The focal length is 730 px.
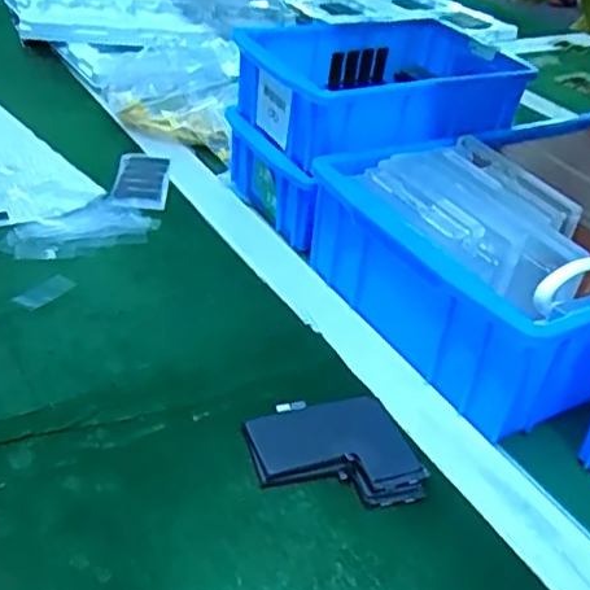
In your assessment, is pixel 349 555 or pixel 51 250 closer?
pixel 349 555

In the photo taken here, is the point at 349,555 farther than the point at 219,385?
No

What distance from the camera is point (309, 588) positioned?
313 mm

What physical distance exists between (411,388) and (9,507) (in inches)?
8.98

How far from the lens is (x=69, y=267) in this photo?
0.49 meters

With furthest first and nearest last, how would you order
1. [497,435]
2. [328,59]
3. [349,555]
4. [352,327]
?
[328,59] → [352,327] → [497,435] → [349,555]

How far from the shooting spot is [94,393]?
0.39 m

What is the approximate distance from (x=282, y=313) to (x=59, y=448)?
16.9 cm

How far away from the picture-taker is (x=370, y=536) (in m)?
0.34

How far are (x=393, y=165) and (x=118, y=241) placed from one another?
0.20 m

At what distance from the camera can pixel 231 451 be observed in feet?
1.20

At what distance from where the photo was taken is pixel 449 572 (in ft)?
1.07

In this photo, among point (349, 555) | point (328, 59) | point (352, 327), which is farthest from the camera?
point (328, 59)

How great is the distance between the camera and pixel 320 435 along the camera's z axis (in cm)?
37.3

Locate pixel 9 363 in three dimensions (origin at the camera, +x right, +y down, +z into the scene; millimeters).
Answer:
(-160, 38, 403)

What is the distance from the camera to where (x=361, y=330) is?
0.47m

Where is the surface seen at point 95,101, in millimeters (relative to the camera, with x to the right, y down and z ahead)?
(-205, -198, 744)

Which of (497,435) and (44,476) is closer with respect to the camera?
(44,476)

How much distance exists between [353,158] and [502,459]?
0.22 meters

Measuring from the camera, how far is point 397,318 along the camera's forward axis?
0.44 m

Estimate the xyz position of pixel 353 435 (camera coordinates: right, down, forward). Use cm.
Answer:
(3.0, 7.2, 37.5)

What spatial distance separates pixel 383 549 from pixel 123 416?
14.7 centimetres

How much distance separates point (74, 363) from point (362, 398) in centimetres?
16.2
